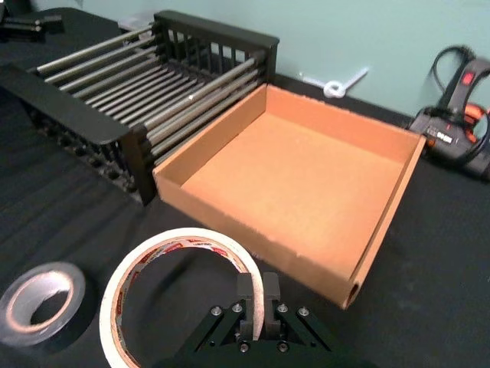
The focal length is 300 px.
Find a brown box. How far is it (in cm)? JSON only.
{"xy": [302, 178], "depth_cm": 32.5}
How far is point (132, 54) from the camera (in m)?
0.489
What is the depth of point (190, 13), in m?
0.545
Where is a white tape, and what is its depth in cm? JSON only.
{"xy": [171, 241], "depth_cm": 19.1}
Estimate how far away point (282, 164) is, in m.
0.340
